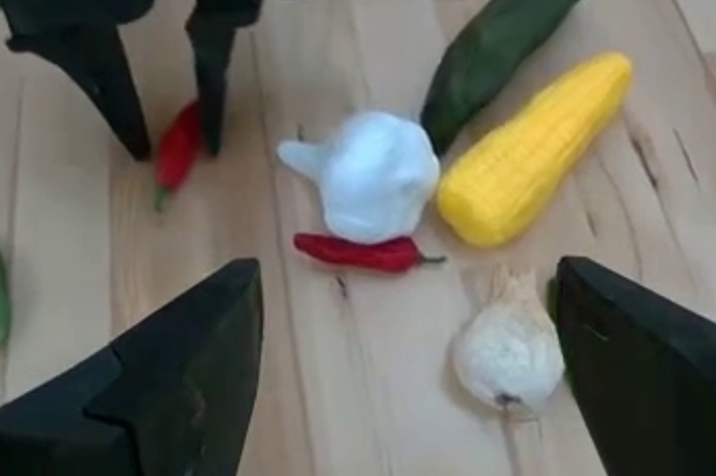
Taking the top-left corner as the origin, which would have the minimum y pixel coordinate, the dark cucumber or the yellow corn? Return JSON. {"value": "the dark cucumber"}
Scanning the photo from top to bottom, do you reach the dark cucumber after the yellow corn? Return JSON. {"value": "no"}
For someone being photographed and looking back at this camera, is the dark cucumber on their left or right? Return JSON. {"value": "left"}
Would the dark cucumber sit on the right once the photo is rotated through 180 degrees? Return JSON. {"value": "no"}
